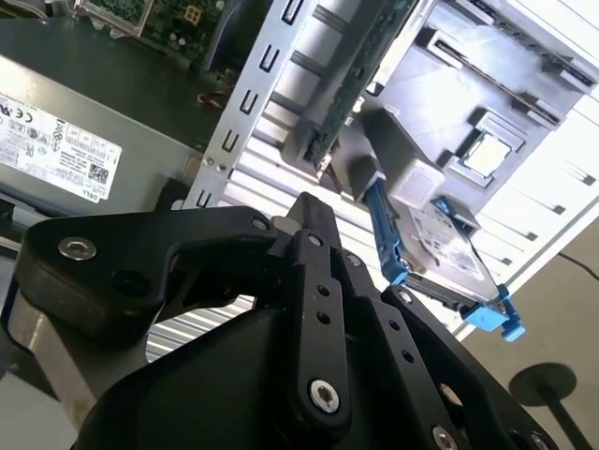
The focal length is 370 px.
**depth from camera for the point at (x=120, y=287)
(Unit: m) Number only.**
0.070

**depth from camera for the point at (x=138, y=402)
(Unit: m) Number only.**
0.054

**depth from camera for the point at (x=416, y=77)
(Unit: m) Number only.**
0.324

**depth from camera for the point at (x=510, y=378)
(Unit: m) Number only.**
1.813

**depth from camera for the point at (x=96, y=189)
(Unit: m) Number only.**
0.219

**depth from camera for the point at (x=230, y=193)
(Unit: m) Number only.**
0.393

